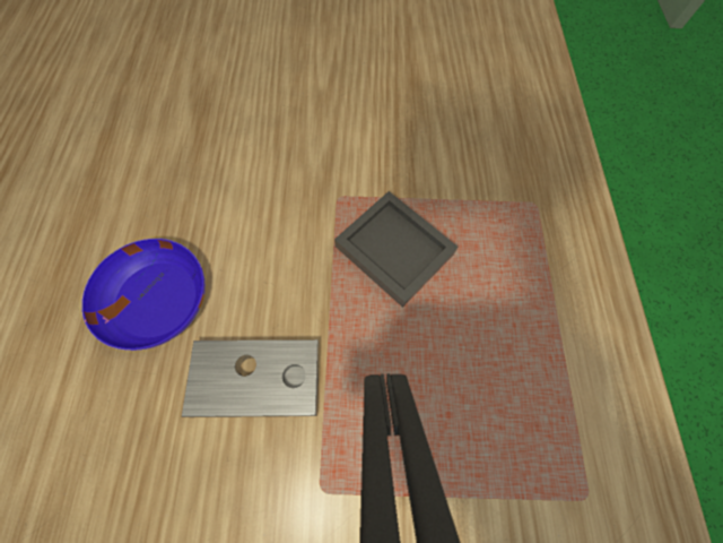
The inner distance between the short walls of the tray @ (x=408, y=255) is 3 inches.
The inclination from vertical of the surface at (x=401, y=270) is 90°.
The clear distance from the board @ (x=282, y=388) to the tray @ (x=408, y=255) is 3 inches.
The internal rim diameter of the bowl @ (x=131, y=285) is 4 inches.
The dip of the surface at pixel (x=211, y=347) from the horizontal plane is 0°.
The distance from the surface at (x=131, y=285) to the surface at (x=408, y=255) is 10 inches.
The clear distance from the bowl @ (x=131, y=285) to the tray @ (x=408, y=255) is 5 inches.
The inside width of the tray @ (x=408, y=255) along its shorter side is 2 inches.
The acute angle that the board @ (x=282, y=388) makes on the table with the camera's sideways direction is 1°.
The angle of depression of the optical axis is 67°.
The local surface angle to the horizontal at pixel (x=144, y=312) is 0°.
